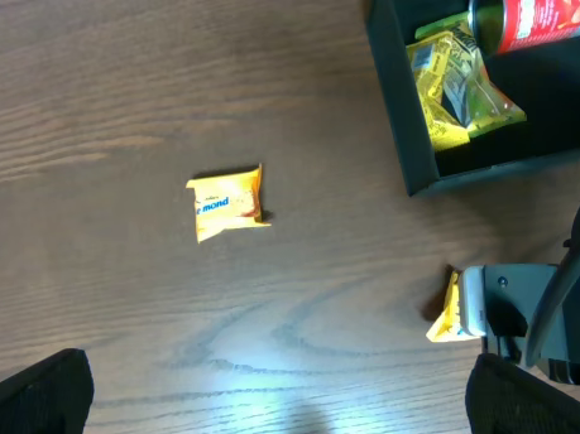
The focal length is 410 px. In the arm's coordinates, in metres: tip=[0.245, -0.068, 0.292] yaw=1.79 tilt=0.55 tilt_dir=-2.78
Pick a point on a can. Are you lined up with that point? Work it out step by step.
Can: pixel (513, 24)
Where the gripper would land: (299, 289)
Error right in the picture ≈ 0.174 m
Error up in the picture ≈ 0.223 m
Picture right, in the arm's axes = (cos(yaw), sin(yaw)) = (cos(1.79), sin(1.79)) = (-0.217, 0.976)
Picture up, in the arm's axes = (-sin(yaw), cos(yaw)) = (-0.976, -0.217)
Move = error right × picture right + error up × picture up = 0.174 × (-0.217, 0.976) + 0.223 × (-0.976, -0.217) = (-0.255, 0.121) m
Target = tip + move = (0.245, -0.068) + (-0.255, 0.121) = (-0.010, 0.053) m
Distance to move = √((-0.255)² + 0.121²) = 0.282 m
Lined up (within 0.02 m)? 0.282 ≥ 0.02, so no
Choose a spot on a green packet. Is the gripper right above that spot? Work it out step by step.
Green packet: pixel (484, 109)
Where the gripper would land: (299, 289)
Error right in the picture ≈ 0.161 m
Error up in the picture ≈ 0.162 m
Picture right, in the arm's axes = (cos(yaw), sin(yaw)) = (cos(1.79), sin(1.79)) = (-0.217, 0.976)
Picture up, in the arm's axes = (-sin(yaw), cos(yaw)) = (-0.976, -0.217)
Move = error right × picture right + error up × picture up = 0.161 × (-0.217, 0.976) + 0.162 × (-0.976, -0.217) = (-0.193, 0.122) m
Target = tip + move = (0.245, -0.068) + (-0.193, 0.122) = (0.052, 0.054) m
Distance to move = √((-0.193)² + 0.122²) = 0.228 m
Lined up (within 0.02 m)? 0.228 ≥ 0.02, so no
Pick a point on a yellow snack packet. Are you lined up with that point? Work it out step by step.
Yellow snack packet: pixel (226, 193)
Where the gripper would land: (299, 289)
Error right in the picture ≈ -0.068 m
Error up in the picture ≈ 0.089 m
Picture right, in the arm's axes = (cos(yaw), sin(yaw)) = (cos(1.79), sin(1.79)) = (-0.217, 0.976)
Picture up, in the arm's axes = (-sin(yaw), cos(yaw)) = (-0.976, -0.217)
Move = error right × picture right + error up × picture up = -0.068 × (-0.217, 0.976) + 0.089 × (-0.976, -0.217) = (-0.072, -0.086) m
Target = tip + move = (0.245, -0.068) + (-0.072, -0.086) = (0.173, -0.154) m
Distance to move = √((-0.072)² + (-0.086)²) = 0.112 m
Lined up (within 0.02 m)? 0.112 ≥ 0.02, so no
